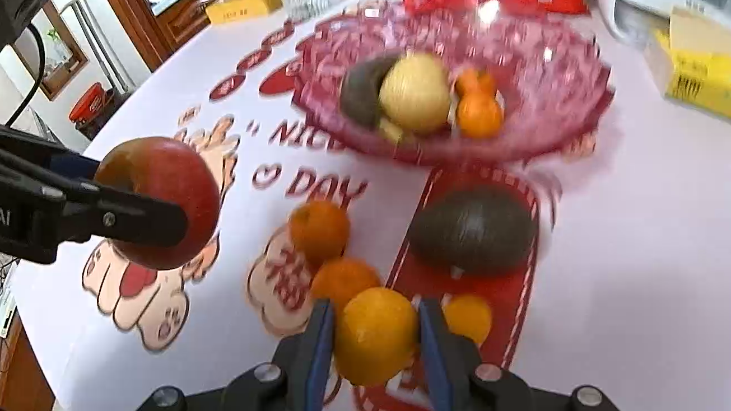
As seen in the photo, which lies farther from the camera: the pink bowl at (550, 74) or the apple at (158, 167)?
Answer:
the pink bowl
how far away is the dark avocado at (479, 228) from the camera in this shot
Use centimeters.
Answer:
18.8 centimeters
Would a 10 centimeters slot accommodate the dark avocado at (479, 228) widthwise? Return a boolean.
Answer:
true
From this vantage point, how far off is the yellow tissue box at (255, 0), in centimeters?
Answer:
54.9 centimeters
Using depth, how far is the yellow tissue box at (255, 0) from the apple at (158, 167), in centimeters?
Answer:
60.8 centimeters
